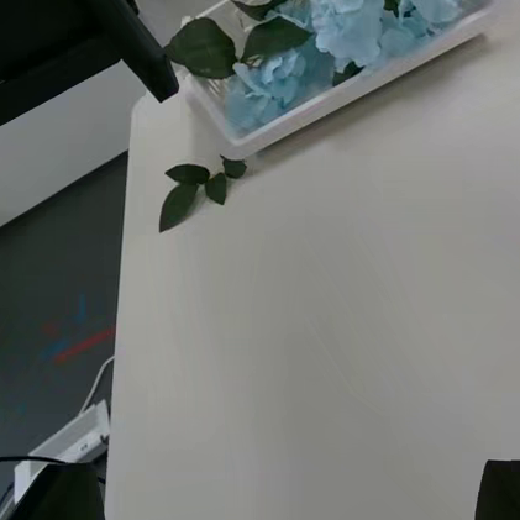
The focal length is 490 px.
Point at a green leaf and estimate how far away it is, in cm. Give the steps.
Location: (200, 46)
Edges: (179, 32), (231, 66)
Apparent size = √((231 - 179)² + (66 - 32)²) = 62 px
Real size ≈ 7.4 cm
Distance from the camera = focal length · real size / apparent size = 490 · 7.4 / 62 = 58.5 cm
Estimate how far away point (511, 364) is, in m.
0.321
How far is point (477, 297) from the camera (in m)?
0.363
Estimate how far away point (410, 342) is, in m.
0.365
